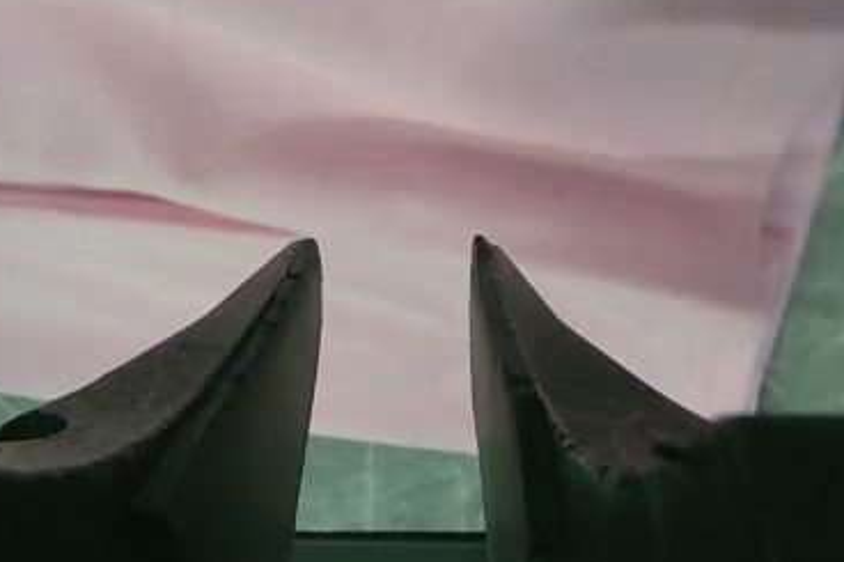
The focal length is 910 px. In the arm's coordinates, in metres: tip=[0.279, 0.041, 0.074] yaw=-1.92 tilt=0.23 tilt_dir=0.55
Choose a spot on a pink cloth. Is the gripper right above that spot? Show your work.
Pink cloth: pixel (56, 26)
Where the gripper would land: (452, 47)
Offset right in the picture: about -0.093 m
Offset up in the picture: about -0.005 m (as if seen from straight overhead; perspective puts the point's pixel above the landing spot)
Picture right, in the arm's axes = (cos(yaw), sin(yaw)) = (cos(-1.92), sin(-1.92)) = (-0.342, -0.940)
Picture up, in the arm's axes = (-sin(yaw), cos(yaw)) = (0.940, -0.342)
Move = offset right * picture right + offset up * picture up = -0.093 * (-0.342, -0.940) + (-0.005) * (0.940, -0.342) = (0.027, 0.089) m
Target = tip + move = (0.279, 0.041) + (0.027, 0.089) = (0.306, 0.130) m
Distance to move = sqrt(0.027^2 + 0.089^2) = 0.093 m
Lined up (within 0.02 m)? 0.093 >= 0.02, so no
